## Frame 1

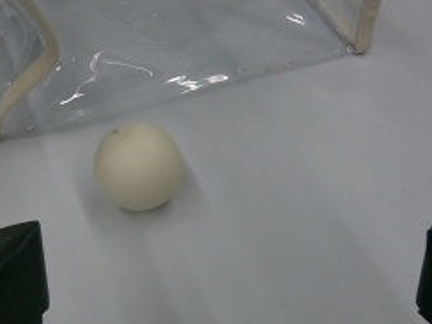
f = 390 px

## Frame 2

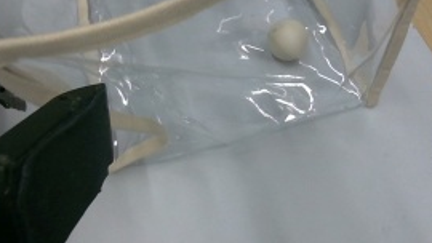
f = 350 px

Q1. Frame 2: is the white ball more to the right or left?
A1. right

